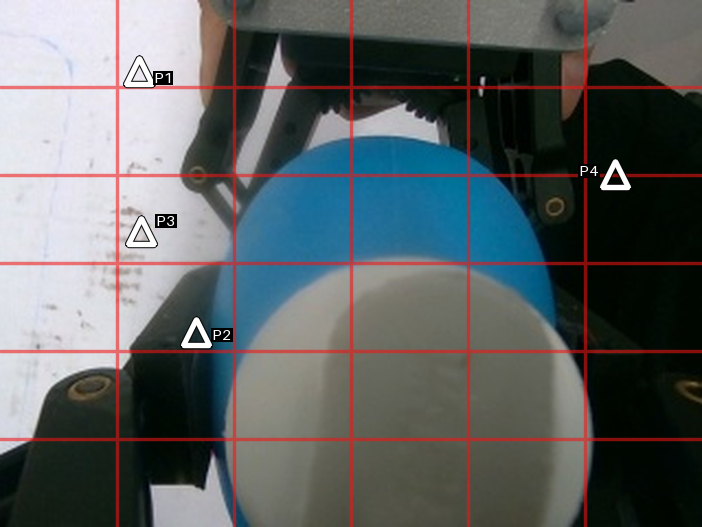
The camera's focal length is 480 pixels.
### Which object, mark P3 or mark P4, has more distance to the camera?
mark P4

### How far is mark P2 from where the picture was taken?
0.08 metres

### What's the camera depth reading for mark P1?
0.34 metres

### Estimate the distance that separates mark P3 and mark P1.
0.12 metres

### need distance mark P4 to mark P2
0.47 metres

